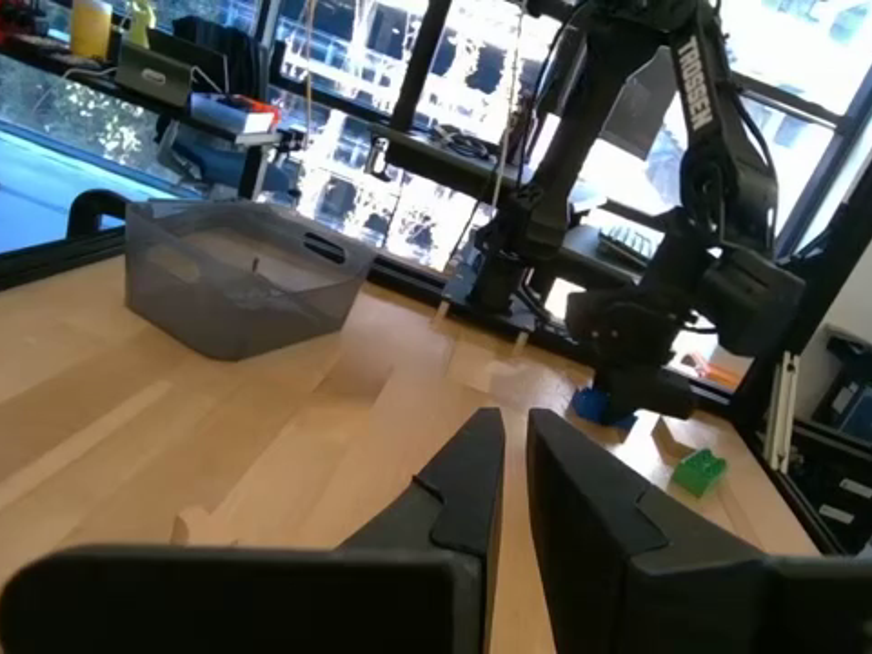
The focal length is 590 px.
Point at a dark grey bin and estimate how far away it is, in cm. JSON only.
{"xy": [244, 275], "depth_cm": 45.7}
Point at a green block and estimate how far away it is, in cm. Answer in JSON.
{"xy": [700, 471], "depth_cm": 58.5}
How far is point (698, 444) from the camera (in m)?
0.678
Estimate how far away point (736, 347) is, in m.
0.475
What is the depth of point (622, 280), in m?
1.160
